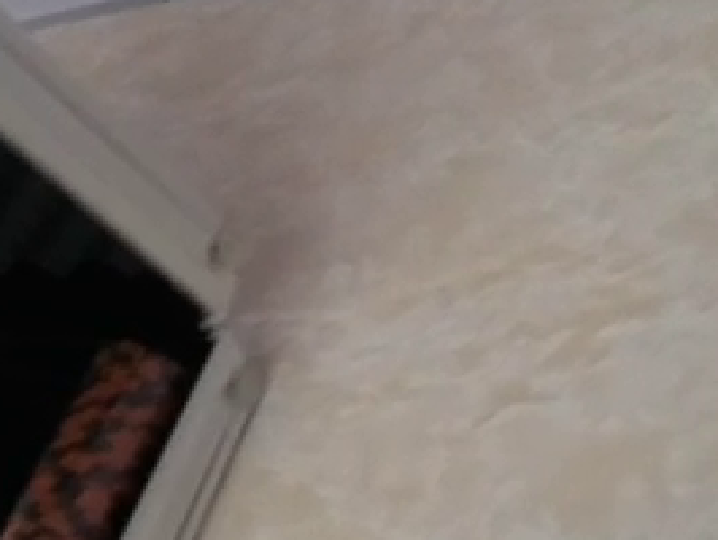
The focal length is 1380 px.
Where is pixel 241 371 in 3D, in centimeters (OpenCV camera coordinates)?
(-4.0, 3.5, 47.2)

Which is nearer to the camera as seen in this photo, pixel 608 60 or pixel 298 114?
pixel 608 60

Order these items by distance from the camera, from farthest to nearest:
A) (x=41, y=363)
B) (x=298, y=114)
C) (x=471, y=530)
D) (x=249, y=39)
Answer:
(x=249, y=39) → (x=298, y=114) → (x=41, y=363) → (x=471, y=530)

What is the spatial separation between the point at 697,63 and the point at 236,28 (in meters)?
0.239

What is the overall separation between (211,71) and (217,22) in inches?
1.62

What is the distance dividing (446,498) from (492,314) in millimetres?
74

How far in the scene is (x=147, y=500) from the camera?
1.409ft

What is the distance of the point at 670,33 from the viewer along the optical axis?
0.533 metres

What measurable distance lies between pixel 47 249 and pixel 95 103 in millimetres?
82

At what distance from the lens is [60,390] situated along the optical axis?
0.504 m

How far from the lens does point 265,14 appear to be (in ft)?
2.156

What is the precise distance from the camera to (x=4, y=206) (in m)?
0.448

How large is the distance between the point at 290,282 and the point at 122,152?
121 millimetres

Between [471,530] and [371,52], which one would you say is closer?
[471,530]

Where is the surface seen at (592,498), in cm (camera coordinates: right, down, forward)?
(7.0, 6.8, 40.6)

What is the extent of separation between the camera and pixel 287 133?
0.585m

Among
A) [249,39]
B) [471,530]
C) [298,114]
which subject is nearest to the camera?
[471,530]

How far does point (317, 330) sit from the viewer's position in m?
0.500

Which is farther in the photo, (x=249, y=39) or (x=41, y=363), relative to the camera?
(x=249, y=39)

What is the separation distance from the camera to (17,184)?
42.5 centimetres

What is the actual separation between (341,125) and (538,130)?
0.092m

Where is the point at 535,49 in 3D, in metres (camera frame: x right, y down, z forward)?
(0.072, -0.090, 0.558)

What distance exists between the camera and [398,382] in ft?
1.537
